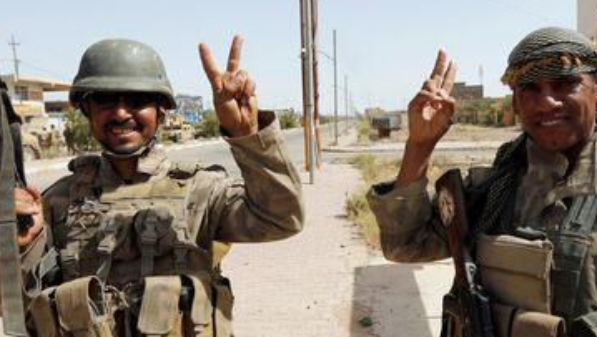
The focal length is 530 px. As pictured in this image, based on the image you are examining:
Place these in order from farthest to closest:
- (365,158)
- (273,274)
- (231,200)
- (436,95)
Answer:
(365,158) > (273,274) > (231,200) > (436,95)

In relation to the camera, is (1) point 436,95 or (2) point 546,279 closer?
(2) point 546,279

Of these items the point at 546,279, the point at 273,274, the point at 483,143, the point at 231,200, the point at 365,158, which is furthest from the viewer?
the point at 483,143

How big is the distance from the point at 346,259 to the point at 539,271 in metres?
4.79

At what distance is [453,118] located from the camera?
154 centimetres

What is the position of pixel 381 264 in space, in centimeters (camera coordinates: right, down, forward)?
(90, 104, 566)

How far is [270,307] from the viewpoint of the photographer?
15.0ft

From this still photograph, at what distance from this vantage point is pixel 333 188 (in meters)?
12.1

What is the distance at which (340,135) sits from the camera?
4811cm

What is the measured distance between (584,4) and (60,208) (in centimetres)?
647

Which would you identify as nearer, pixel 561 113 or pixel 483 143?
pixel 561 113

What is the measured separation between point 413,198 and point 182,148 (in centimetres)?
2690

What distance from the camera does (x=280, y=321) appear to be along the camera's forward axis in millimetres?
4227

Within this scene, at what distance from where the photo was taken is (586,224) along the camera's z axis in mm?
1301

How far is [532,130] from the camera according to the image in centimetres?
141

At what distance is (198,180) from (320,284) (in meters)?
3.50

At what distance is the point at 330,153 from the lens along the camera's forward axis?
24.7 meters

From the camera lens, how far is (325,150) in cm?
2747

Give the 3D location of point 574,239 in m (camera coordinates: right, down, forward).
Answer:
(0.71, 0.18, 1.30)

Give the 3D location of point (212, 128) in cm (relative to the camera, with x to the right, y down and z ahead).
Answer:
(-656, -308, 4169)

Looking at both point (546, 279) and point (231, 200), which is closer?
point (546, 279)

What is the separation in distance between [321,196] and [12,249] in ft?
31.0

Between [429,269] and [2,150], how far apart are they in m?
4.38
